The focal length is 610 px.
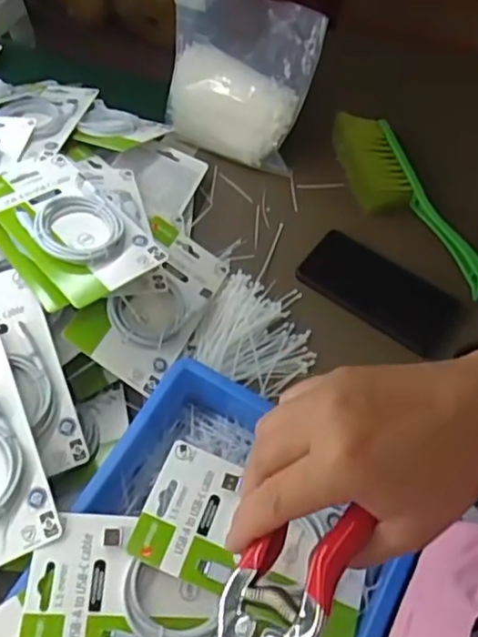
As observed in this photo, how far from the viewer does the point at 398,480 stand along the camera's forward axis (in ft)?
0.882

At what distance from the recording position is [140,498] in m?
0.552

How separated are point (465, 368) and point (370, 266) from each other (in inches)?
15.98

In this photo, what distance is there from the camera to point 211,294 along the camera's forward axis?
2.088ft

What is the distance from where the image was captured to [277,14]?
2.161 feet

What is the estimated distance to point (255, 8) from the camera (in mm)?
661

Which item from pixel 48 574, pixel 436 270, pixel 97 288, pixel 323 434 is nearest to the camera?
pixel 323 434

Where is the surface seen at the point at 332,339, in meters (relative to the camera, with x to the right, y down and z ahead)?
(0.098, 0.021, 0.642)

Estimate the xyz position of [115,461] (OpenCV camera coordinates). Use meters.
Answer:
(-0.106, 0.122, 0.545)

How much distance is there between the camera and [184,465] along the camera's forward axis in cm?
53.1

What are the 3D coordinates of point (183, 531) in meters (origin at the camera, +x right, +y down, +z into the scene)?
(-0.043, 0.164, 0.498)

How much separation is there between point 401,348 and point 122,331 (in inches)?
11.23

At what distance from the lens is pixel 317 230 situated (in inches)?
27.76

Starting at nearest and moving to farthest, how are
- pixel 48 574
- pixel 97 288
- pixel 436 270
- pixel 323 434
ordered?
pixel 323 434, pixel 48 574, pixel 97 288, pixel 436 270

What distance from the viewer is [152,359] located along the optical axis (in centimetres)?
57.7

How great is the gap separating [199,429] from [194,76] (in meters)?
0.417

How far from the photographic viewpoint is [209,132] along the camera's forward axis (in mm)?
746

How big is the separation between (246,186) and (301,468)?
52.9cm

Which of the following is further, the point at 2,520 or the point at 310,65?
the point at 310,65

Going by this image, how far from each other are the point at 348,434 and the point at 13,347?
354 mm

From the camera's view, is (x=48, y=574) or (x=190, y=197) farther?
(x=190, y=197)

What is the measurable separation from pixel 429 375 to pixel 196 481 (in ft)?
0.949

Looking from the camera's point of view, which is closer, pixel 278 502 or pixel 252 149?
pixel 278 502
